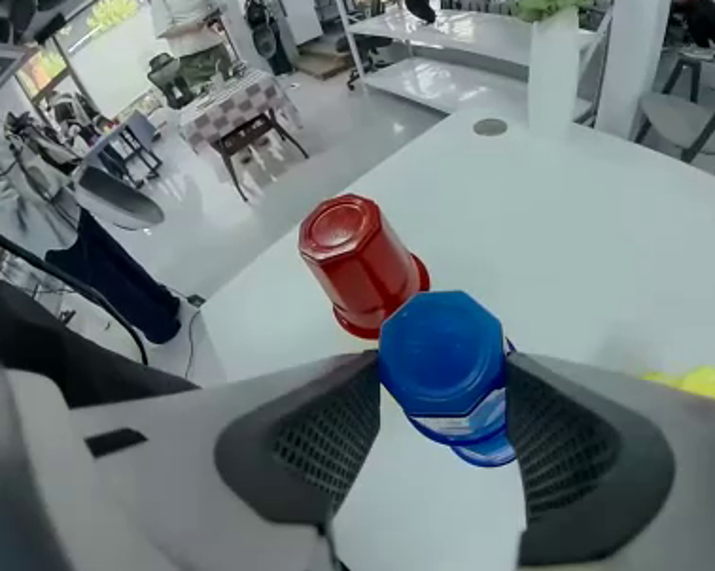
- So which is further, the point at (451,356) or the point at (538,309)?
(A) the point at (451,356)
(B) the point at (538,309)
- (B)
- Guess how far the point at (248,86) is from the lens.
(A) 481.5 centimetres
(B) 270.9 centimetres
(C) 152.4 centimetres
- (C)
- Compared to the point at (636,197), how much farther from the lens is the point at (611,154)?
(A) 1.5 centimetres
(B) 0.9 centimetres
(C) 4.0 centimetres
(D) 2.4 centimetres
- (C)
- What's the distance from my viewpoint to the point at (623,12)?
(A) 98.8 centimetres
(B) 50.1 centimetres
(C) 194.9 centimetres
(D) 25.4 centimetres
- (B)
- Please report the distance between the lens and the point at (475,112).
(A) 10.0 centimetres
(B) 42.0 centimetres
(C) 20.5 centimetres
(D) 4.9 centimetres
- (B)
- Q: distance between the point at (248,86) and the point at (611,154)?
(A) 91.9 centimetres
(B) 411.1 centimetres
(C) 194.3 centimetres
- (C)
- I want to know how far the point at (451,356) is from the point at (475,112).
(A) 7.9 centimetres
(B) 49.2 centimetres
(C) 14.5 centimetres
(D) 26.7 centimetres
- (B)
